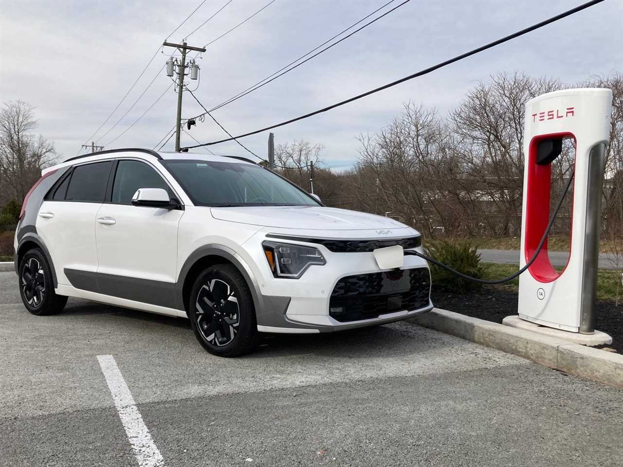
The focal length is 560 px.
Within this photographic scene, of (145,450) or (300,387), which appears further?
(300,387)

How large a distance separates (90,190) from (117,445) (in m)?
3.68

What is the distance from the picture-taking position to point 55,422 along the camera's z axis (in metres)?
3.25

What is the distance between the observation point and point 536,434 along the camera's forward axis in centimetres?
310

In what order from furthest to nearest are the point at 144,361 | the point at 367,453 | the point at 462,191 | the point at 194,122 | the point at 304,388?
1. the point at 194,122
2. the point at 462,191
3. the point at 144,361
4. the point at 304,388
5. the point at 367,453

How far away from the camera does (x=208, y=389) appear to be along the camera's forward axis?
3.84 metres

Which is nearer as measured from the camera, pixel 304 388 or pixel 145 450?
pixel 145 450

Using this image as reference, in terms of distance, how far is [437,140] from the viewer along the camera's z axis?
25234 millimetres

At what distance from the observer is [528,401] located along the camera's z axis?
3.64 m

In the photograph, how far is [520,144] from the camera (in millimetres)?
22672

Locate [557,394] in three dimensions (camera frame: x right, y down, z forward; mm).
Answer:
(1647, 1082, 3768)

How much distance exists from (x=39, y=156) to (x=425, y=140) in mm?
52559

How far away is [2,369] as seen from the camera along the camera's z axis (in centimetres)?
433

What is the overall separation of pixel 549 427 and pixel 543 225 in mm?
2596

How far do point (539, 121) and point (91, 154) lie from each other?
15.6ft

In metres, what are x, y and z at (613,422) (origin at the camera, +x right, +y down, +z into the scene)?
(1.77, 1.11, 3.29)

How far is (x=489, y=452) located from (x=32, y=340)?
14.2 feet

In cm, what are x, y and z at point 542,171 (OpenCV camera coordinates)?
(219, -59, 532)

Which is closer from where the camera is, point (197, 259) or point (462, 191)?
point (197, 259)

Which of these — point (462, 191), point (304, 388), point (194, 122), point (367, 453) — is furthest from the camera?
point (194, 122)

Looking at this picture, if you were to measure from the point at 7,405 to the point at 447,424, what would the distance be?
8.88 ft

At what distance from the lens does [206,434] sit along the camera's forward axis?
3.10m

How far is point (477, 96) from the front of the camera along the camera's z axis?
23703mm
